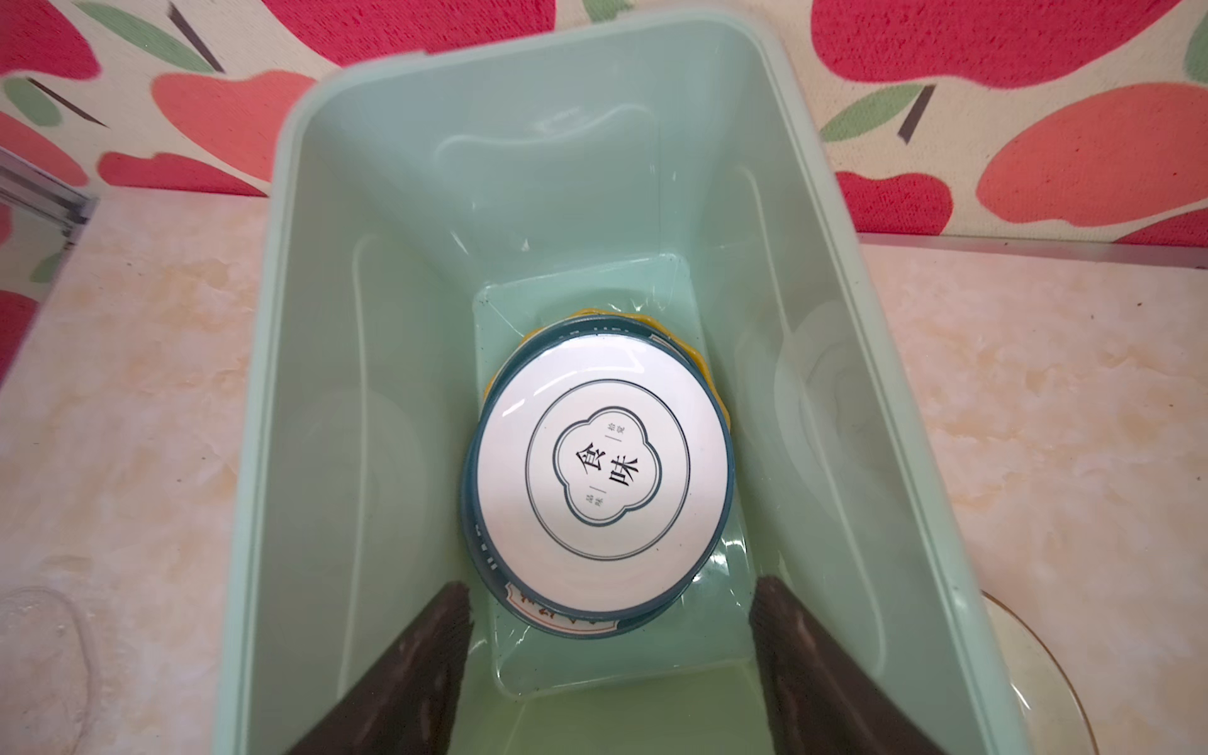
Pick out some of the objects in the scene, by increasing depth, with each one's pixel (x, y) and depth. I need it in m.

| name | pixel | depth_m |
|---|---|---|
| light green plastic bin | [429, 214] | 0.296 |
| white plate | [604, 463] | 0.298 |

